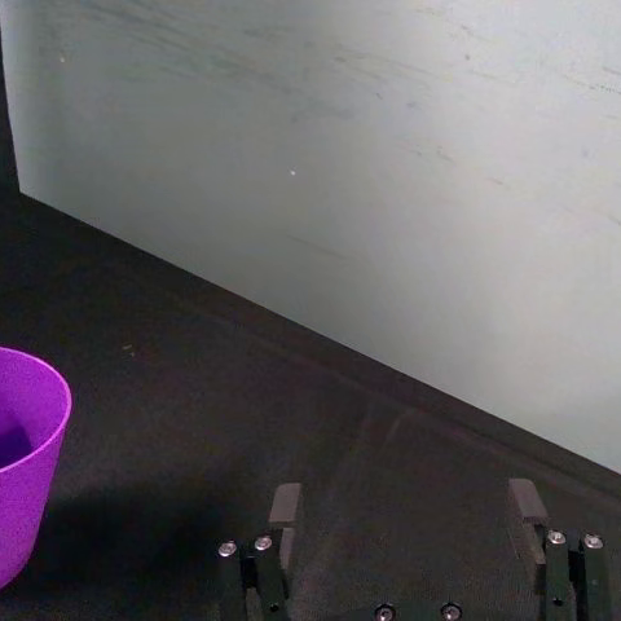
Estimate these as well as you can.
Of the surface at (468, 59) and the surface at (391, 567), the surface at (391, 567) is lower.
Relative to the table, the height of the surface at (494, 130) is 10.3 centimetres.
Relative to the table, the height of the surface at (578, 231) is 4.2 centimetres.
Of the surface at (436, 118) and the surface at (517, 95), the surface at (517, 95) is higher.
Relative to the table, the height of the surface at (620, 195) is 9.8 centimetres.
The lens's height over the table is 28.0 centimetres.
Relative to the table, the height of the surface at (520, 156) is 8.9 centimetres.
